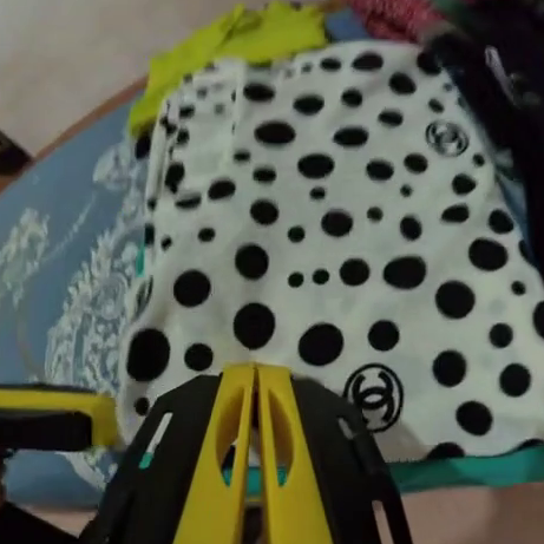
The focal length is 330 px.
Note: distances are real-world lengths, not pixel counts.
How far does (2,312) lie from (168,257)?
61.0 cm

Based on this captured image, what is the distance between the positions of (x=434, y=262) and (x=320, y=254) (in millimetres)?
121

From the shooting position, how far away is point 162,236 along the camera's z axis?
36.7cm

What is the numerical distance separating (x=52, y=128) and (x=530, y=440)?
10.240ft

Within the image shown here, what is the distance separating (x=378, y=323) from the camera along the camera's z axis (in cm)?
30.8

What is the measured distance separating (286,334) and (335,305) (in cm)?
5.7

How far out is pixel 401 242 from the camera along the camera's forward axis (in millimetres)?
350

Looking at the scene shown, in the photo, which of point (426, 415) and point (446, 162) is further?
point (446, 162)

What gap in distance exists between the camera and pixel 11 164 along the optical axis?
7.505ft

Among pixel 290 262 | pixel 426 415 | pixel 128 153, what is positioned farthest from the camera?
pixel 128 153

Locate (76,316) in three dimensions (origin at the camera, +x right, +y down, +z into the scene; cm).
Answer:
(-33.5, 5.8, 50.8)

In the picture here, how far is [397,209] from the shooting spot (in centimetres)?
36.9

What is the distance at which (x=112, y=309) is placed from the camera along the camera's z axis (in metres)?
0.479

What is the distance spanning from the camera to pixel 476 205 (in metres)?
0.357

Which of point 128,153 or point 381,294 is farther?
point 128,153

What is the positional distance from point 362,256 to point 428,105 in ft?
0.880

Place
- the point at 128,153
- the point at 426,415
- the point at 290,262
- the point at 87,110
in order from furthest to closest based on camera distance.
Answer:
the point at 87,110 > the point at 128,153 > the point at 290,262 > the point at 426,415

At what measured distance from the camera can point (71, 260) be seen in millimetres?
606

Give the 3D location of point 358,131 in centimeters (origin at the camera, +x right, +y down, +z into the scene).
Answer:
(10.9, -18.5, 41.9)

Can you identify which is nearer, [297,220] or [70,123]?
[297,220]

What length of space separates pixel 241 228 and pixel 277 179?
0.259 ft

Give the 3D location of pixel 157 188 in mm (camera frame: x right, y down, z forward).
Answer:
(-137, -109, 401)

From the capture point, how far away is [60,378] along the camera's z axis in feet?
1.466
